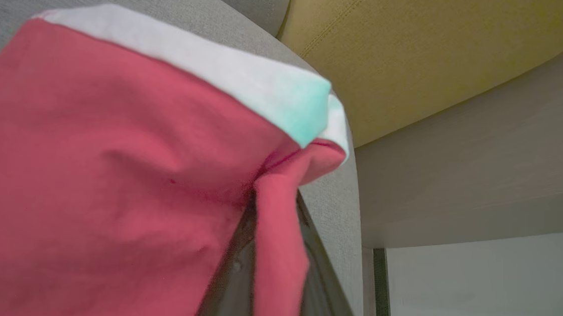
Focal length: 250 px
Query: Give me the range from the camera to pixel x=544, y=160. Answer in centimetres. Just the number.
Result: 35.1
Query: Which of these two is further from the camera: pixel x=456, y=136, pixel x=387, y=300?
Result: pixel x=387, y=300
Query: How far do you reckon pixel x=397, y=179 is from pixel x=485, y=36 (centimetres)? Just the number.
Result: 28.9
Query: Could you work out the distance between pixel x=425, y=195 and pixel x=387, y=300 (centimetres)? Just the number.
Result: 40.9
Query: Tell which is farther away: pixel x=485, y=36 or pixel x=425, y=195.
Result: pixel x=425, y=195
